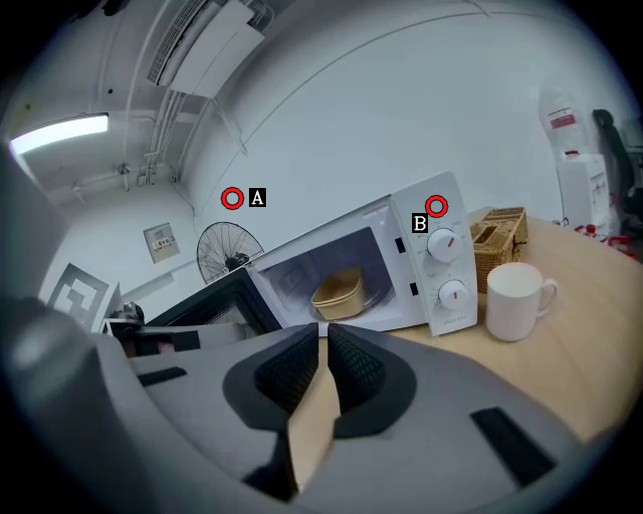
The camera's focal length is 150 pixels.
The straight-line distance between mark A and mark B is 204.1 cm.
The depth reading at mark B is 15.7 cm.
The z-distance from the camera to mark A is 164.5 cm.
